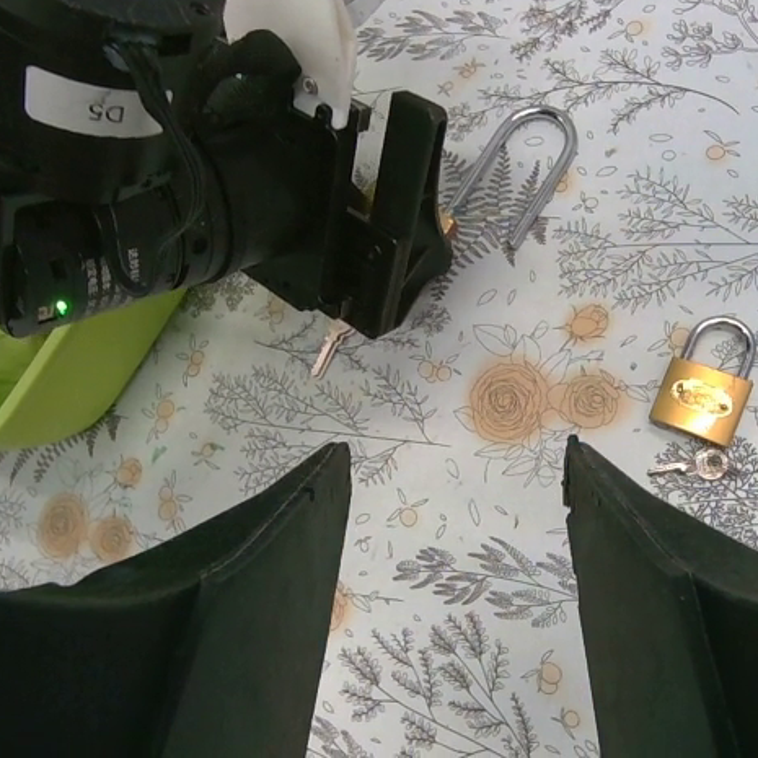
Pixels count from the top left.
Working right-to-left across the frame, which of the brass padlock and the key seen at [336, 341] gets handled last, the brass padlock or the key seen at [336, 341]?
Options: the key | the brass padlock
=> the key
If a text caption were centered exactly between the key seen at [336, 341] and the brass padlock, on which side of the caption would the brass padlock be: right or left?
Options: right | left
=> right
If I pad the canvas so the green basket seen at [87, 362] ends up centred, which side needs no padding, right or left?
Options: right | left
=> right
